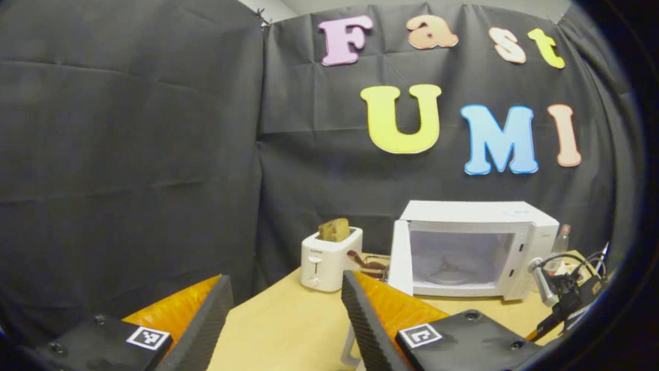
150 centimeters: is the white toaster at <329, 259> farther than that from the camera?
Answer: no
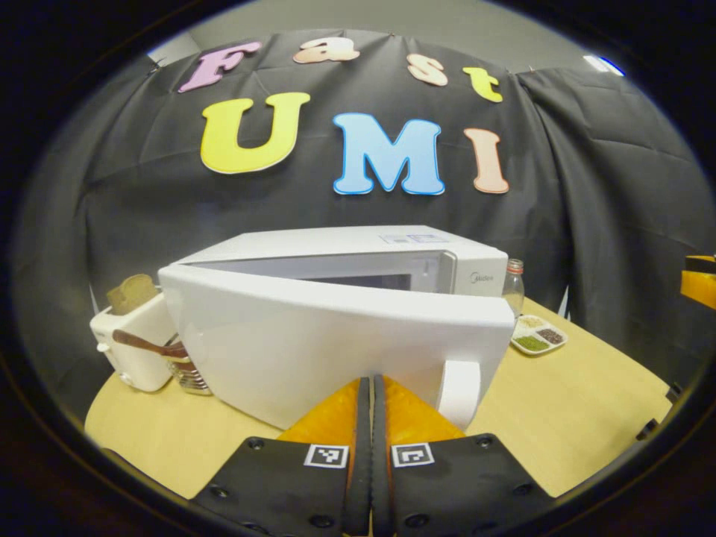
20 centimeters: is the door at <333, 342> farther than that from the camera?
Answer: no
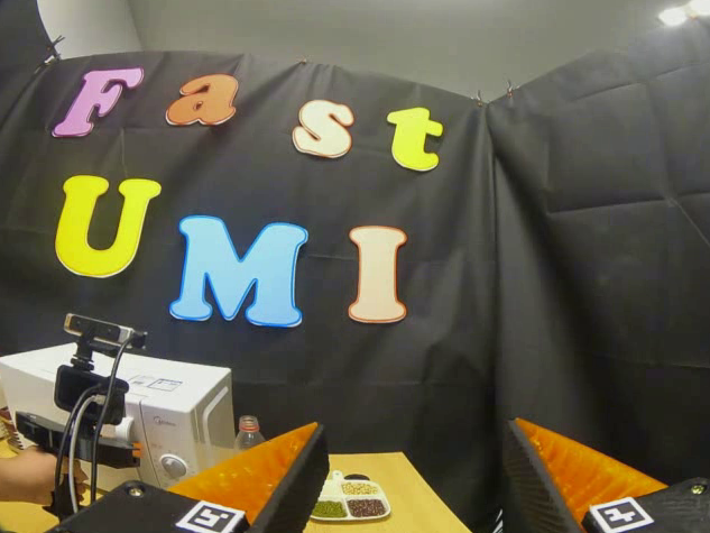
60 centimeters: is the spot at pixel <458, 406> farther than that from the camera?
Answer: yes
